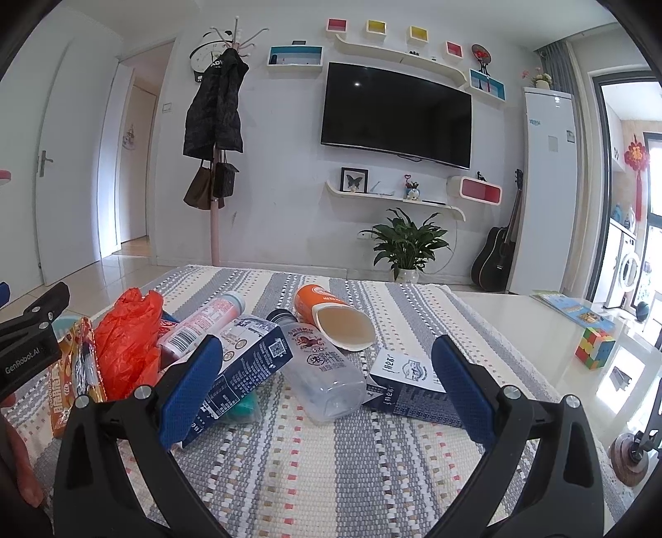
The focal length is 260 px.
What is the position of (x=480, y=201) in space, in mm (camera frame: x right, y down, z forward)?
(1051, -476, 1525)

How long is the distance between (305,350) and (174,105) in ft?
6.98

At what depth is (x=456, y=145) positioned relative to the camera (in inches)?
59.54

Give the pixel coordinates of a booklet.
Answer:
[575,311]

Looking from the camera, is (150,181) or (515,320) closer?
(515,320)

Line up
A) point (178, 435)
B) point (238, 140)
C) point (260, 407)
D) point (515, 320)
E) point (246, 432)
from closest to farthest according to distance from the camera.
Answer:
point (178, 435), point (246, 432), point (260, 407), point (515, 320), point (238, 140)

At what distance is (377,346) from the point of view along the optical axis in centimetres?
31.7

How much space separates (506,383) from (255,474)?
289mm

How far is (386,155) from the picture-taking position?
1.59m

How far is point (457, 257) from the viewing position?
5.864ft

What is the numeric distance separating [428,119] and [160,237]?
218.5 centimetres

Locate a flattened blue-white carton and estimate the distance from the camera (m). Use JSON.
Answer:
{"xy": [409, 385], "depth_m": 0.192}

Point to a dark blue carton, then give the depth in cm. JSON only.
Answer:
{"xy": [244, 368], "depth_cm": 18.0}

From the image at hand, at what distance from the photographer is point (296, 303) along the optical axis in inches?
13.25

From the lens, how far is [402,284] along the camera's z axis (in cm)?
55.2

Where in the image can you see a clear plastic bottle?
[318, 372]

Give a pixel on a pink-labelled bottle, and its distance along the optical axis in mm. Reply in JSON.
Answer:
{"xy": [203, 326], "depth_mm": 243}

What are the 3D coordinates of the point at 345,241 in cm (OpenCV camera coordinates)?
(10.5, -19.0, 174.6)

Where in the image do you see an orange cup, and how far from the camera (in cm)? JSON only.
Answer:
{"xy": [335, 318], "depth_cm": 28.9}

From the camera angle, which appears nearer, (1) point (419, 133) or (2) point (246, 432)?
(2) point (246, 432)

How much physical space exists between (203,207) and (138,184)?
2195mm

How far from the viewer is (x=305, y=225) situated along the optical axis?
170.8 centimetres

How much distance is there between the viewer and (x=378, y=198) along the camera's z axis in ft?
5.47
